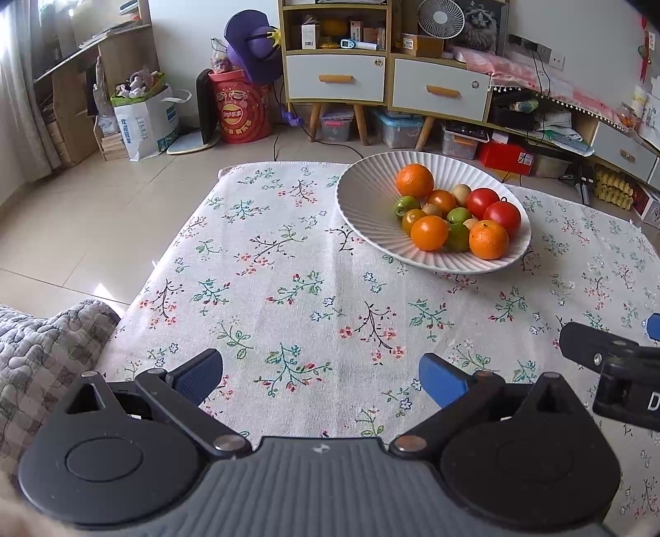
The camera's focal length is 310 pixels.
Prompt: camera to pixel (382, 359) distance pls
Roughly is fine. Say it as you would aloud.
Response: Twenty-three centimetres.

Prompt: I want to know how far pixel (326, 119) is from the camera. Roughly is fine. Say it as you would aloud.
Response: One hundred eleven centimetres.

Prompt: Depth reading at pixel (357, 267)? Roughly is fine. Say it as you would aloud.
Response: Twenty-nine centimetres.

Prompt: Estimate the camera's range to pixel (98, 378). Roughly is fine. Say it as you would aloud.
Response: Eight centimetres.

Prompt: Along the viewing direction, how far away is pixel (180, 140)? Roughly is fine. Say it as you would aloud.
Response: One hundred twenty-nine centimetres.

